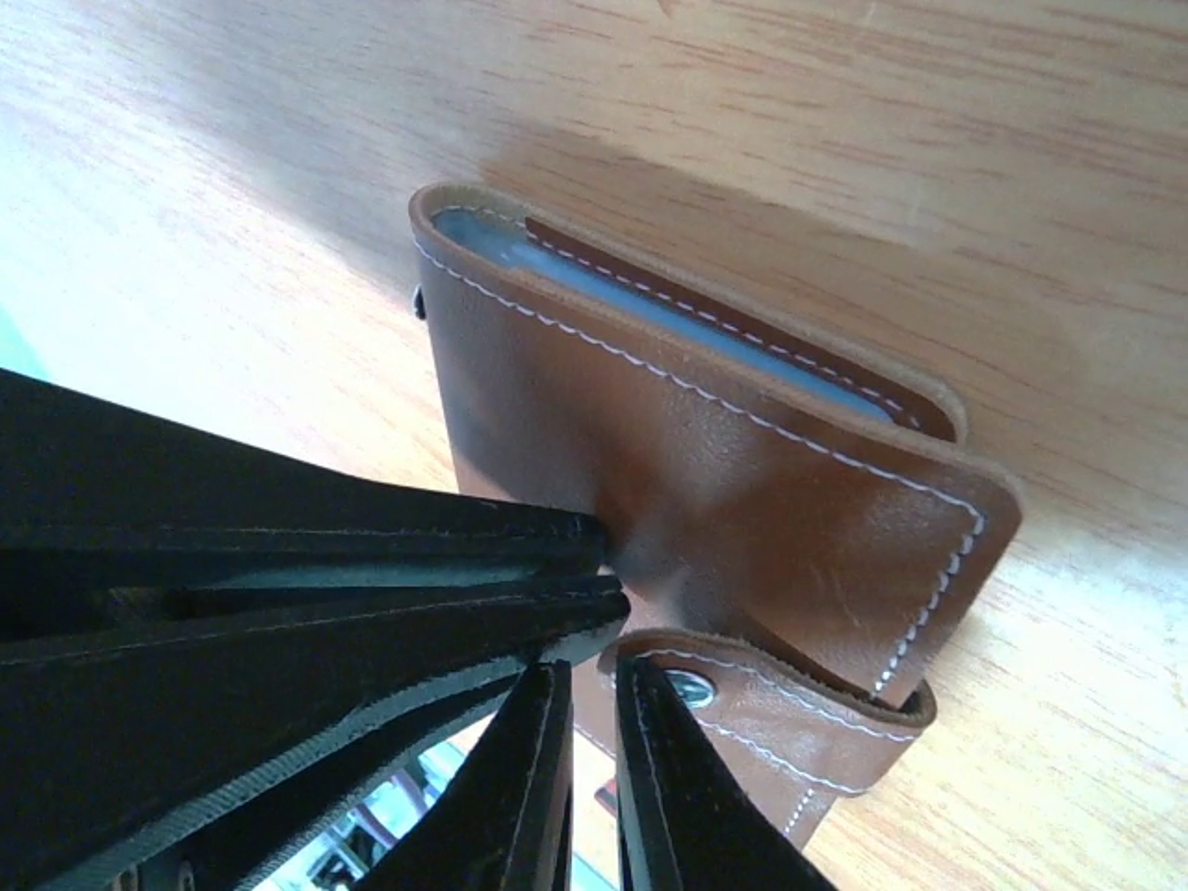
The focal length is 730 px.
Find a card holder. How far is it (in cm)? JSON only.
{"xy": [786, 487], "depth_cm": 7.6}
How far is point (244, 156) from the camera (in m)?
0.138
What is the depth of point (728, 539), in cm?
8.6
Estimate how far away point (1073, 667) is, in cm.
8.2
